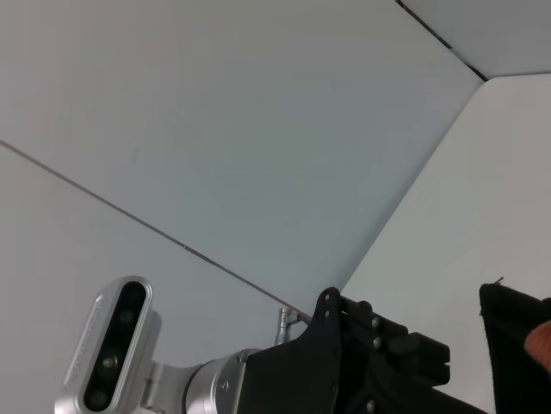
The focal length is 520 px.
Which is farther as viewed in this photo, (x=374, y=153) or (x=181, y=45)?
(x=374, y=153)

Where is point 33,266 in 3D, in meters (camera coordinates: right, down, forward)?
(-0.282, 0.066, 0.599)

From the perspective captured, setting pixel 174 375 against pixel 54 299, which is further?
pixel 54 299

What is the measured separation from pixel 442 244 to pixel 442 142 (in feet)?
0.604

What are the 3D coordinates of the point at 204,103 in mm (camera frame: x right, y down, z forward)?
(-91, -125, 619)

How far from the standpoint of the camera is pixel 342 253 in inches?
28.24

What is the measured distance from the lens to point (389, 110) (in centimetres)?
69.6

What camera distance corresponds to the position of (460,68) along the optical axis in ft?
2.343

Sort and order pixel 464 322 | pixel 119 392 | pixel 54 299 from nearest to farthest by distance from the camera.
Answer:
pixel 119 392 < pixel 464 322 < pixel 54 299

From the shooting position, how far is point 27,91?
1.846 ft

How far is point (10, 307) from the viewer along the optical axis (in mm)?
601

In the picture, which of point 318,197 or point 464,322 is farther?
point 318,197

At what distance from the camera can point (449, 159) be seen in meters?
0.693

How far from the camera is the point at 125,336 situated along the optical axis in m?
0.247

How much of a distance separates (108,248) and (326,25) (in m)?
0.378

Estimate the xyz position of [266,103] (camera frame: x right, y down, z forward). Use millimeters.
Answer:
(-18, -129, 642)

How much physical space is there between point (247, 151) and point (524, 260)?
1.091ft

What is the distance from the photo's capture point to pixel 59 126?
578 millimetres

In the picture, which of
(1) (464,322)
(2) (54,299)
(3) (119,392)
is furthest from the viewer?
(2) (54,299)

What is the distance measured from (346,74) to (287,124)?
0.101m

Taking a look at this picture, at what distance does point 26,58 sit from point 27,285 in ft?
0.827

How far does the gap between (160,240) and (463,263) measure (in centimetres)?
35.0

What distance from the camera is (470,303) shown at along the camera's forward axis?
52.3 centimetres
